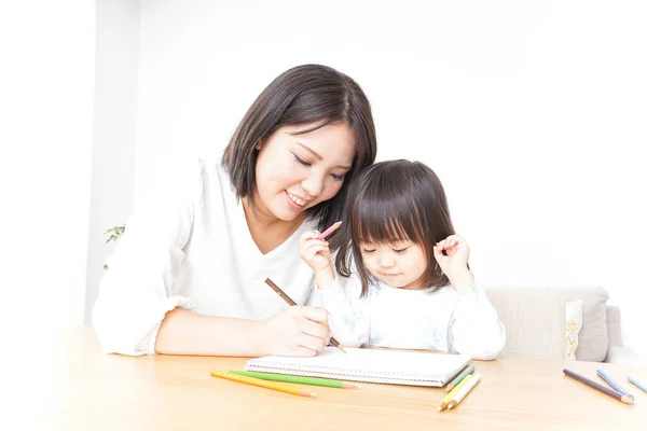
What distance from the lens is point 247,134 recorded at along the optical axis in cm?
132

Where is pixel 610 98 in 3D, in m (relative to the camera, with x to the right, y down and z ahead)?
(1.27, -0.52, 2.80)

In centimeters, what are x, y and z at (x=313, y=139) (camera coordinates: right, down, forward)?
(-2, -15, 123)

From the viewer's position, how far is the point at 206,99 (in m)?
3.82

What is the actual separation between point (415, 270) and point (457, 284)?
13 cm

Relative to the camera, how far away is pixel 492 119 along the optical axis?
3238 millimetres

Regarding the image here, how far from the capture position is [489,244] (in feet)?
10.6

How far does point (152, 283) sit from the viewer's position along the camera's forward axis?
109 centimetres

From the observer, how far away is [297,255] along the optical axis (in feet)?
4.91

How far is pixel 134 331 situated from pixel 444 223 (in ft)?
2.32

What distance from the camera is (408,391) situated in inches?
28.9

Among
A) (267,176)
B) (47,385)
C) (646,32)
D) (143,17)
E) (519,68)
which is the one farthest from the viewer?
(143,17)

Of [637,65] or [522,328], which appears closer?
[522,328]

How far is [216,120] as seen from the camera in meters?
3.79

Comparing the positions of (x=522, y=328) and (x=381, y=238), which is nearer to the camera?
(x=381, y=238)

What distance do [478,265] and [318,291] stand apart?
6.68 ft

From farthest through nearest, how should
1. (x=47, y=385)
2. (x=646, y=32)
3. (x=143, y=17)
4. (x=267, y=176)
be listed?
1. (x=143, y=17)
2. (x=646, y=32)
3. (x=267, y=176)
4. (x=47, y=385)

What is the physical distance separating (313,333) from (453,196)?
2439 mm

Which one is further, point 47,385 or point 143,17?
point 143,17

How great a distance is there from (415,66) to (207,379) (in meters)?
2.89

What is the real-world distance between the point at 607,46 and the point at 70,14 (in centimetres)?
263

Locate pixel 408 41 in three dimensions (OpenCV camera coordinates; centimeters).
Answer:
(46, -94, 343)

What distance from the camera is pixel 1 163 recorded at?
115 inches
